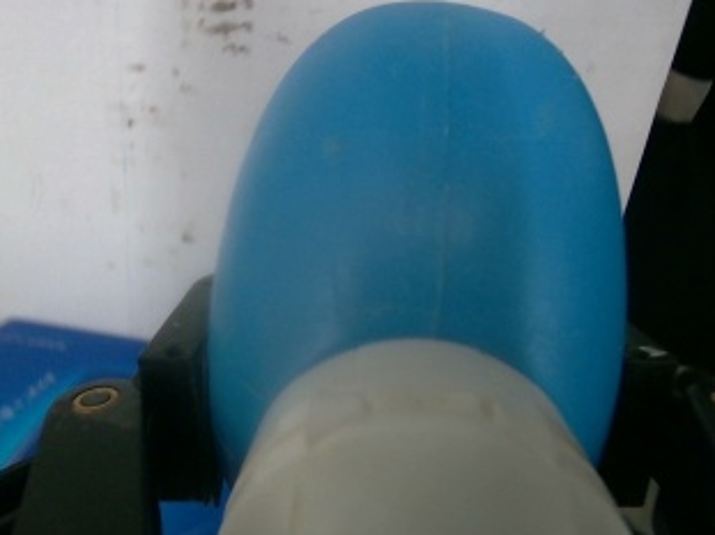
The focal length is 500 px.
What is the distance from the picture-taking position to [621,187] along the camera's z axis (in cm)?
28.9

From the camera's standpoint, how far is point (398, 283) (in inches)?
2.71

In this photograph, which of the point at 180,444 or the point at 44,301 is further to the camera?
the point at 44,301

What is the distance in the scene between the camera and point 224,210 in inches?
12.01

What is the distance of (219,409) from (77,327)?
317mm

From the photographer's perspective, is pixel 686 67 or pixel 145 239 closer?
pixel 145 239

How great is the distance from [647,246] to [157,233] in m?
0.37

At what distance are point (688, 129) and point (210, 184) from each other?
0.38m

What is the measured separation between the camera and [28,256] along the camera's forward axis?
1.058ft

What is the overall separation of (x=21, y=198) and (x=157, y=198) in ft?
0.30

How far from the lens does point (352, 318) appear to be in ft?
0.22

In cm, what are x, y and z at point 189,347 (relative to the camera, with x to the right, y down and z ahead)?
(-2.6, 1.3, 7.7)

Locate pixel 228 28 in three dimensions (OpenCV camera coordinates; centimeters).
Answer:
(-7.1, -13.1, 27.0)

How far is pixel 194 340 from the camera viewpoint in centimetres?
7.9

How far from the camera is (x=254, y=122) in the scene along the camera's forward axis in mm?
287

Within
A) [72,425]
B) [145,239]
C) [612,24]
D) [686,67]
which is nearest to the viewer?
[72,425]

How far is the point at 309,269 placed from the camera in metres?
0.07

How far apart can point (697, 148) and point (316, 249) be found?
445 mm

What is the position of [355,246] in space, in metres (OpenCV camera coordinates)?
(0.000, -0.003, 0.070)

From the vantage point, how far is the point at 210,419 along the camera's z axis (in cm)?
7.8

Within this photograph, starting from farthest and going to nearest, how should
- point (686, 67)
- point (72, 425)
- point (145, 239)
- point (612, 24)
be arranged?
point (686, 67), point (145, 239), point (612, 24), point (72, 425)

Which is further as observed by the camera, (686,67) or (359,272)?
(686,67)

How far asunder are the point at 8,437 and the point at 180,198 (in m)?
0.16
